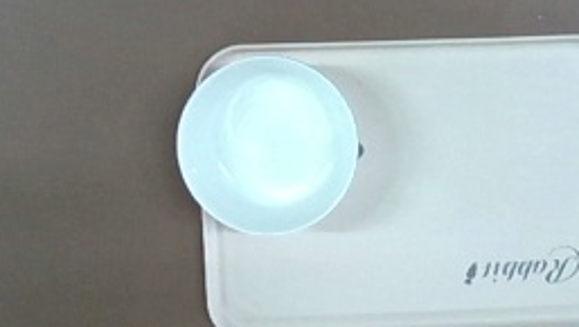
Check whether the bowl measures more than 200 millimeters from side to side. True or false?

false

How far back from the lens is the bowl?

615 millimeters

